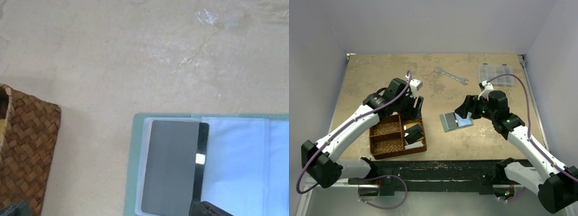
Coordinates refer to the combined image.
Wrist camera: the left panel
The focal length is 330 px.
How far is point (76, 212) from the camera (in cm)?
35.6
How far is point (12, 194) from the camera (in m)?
0.336
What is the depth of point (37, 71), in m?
0.423
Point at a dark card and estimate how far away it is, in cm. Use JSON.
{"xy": [174, 170], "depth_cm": 30.7}
